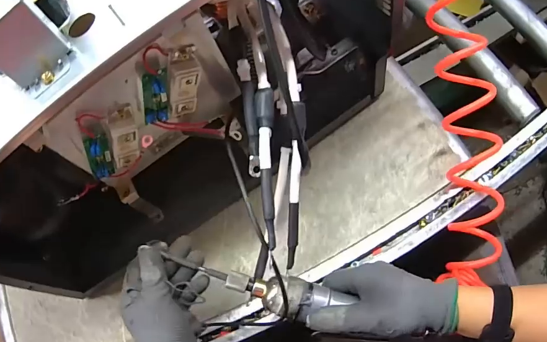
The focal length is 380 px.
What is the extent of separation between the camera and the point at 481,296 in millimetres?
312

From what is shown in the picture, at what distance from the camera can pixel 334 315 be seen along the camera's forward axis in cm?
32.6

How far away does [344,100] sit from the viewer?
1.625ft

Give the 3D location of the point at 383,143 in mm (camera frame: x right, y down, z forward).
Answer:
(142, -34, 474)

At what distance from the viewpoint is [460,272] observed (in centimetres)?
41.2

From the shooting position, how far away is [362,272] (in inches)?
14.55

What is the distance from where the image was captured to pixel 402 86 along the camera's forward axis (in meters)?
0.496

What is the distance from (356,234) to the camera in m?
0.440

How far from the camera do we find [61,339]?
45.2cm

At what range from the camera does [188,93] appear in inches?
14.26
